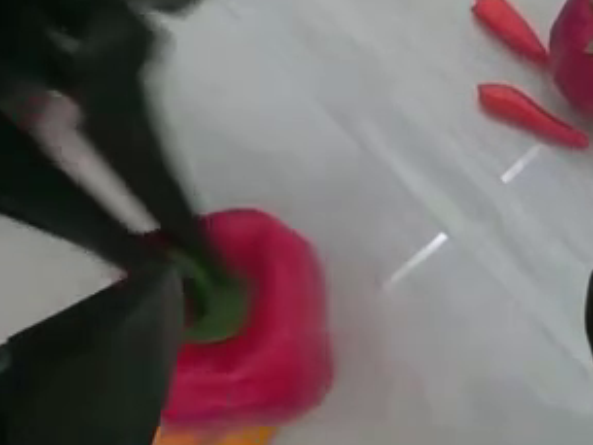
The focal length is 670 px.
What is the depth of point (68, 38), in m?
0.188
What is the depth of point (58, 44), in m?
0.186
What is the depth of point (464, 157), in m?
0.325
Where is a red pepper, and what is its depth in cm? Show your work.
Pixel: (505, 101)
Edges: (478, 90), (587, 140)
Span in the image = √((587 − 478)² + (140 − 90)²) = 120 px
True span ≈ 5.6 cm
Depth = focal length × true span ÷ span in the image = 670 × 5.6 ÷ 120 = 31.3 cm
